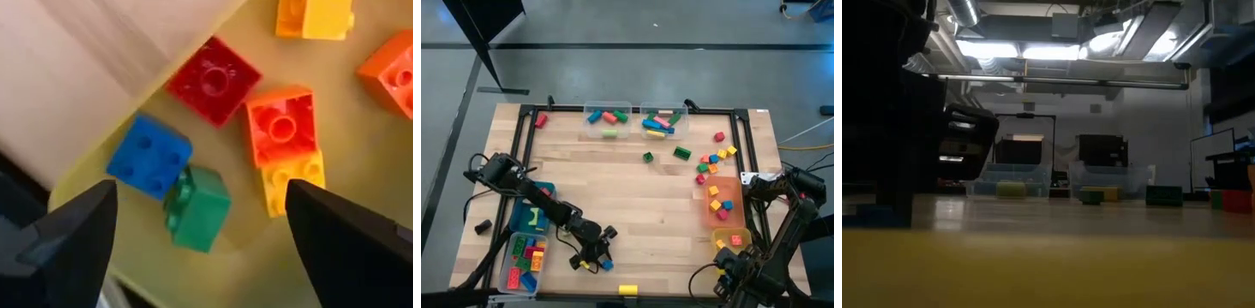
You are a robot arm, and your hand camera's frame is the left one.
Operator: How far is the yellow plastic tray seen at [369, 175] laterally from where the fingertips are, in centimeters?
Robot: It comes to 10.1 cm to the right.
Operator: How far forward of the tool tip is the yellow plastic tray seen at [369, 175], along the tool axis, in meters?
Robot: The yellow plastic tray seen at [369, 175]: 0.083 m.
